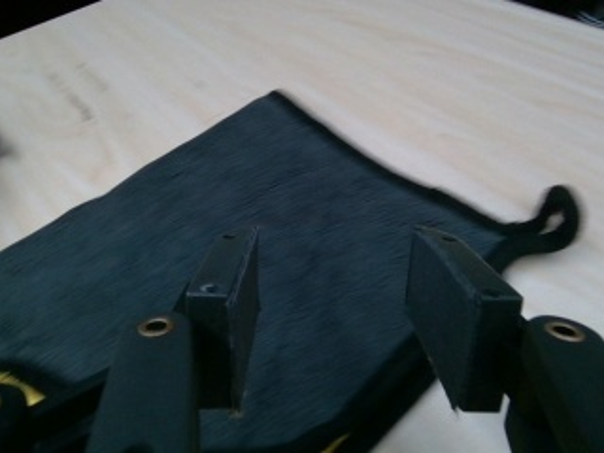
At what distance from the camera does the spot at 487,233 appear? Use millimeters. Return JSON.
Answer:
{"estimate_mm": 197}
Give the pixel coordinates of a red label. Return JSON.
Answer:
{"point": null}
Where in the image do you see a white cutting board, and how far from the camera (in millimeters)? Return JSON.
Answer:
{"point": null, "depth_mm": null}
